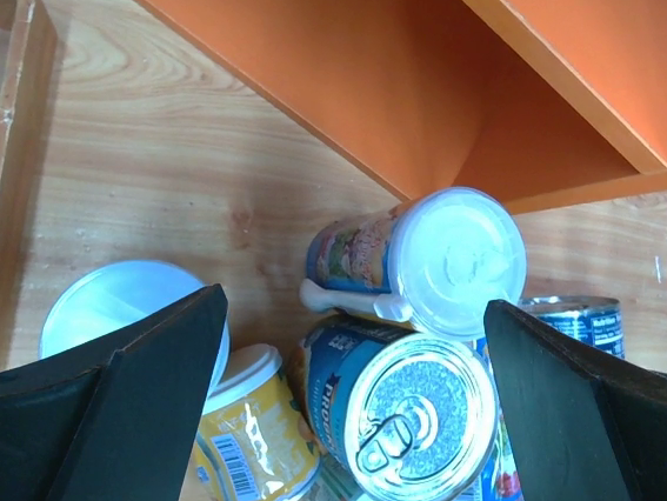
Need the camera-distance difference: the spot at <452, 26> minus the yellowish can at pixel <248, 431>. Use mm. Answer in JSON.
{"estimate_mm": 117}
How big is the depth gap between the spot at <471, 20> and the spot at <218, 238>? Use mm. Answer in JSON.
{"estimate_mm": 61}
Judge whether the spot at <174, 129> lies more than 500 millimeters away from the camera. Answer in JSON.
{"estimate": false}
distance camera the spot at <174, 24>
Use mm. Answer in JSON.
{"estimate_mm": 287}
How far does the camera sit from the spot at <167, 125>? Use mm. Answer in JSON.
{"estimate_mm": 291}
